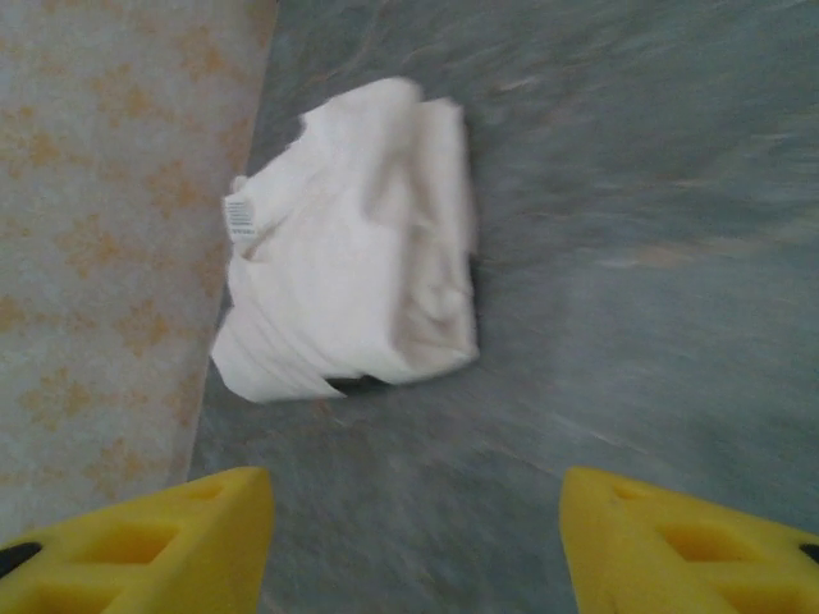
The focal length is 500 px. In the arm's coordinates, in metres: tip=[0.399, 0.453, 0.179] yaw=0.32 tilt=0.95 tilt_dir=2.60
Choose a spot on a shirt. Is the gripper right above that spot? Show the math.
Shirt: at (360, 283)
Going straight down, the gripper lands at: (667, 448)
Error right in the picture ≈ -0.117 m
Error up in the picture ≈ 0.078 m
Picture right, in the arm's axes = (cos(yaw), sin(yaw)) = (cos(0.32), sin(0.32)) = (0.949, 0.315)
Picture up, in the arm's axes = (-sin(yaw), cos(yaw)) = (-0.315, 0.949)
Move = error right × picture right + error up × picture up = -0.117 × (0.949, 0.315) + 0.078 × (-0.315, 0.949) = (-0.136, 0.037) m
Target = tip + move = (0.399, 0.453) + (-0.136, 0.037) = (0.263, 0.490) m
Distance to move = √((-0.136)² + 0.037²) = 0.141 m
Lined up (within 0.02 m)? 0.141 ≥ 0.02, so no
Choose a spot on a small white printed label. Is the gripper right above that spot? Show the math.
Small white printed label: at (239, 211)
Going straight down, the gripper lands at: (667, 448)
Error right in the picture ≈ -0.217 m
Error up in the picture ≈ 0.139 m
Picture right, in the arm's axes = (cos(yaw), sin(yaw)) = (cos(0.32), sin(0.32)) = (0.949, 0.315)
Picture up, in the arm's axes = (-sin(yaw), cos(yaw)) = (-0.315, 0.949)
Move = error right × picture right + error up × picture up = -0.217 × (0.949, 0.315) + 0.139 × (-0.315, 0.949) = (-0.250, 0.064) m
Target = tip + move = (0.399, 0.453) + (-0.250, 0.064) = (0.149, 0.517) m
Distance to move = √((-0.250)² + 0.064²) = 0.258 m
Lined up (within 0.02 m)? 0.258 ≥ 0.02, so no
